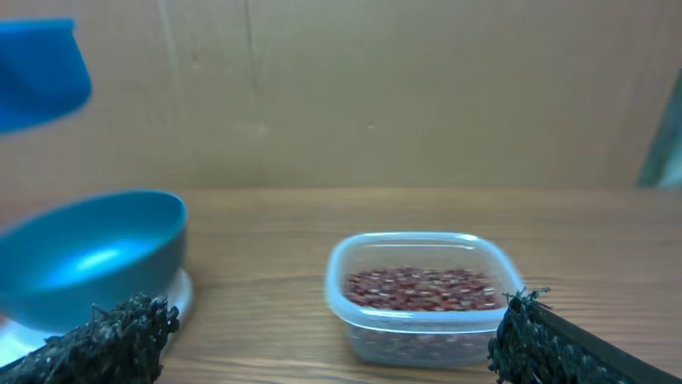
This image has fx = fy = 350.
How much do the fingers need to go left or right to get in line with the blue scoop located at [46, 86] in metres? -> 0.154 m to the left.
State whether the scale located at [22, 339] appears left or right of the gripper. -> Left.
Sideways, where's the bowl located at [96, 252] compared to the fingertips in metres? -> 0.266 m to the left.
How much does the wrist need to advance for the fingertips to be even with the blue scoop located at [46, 86] in metres? -> 0.113 m.
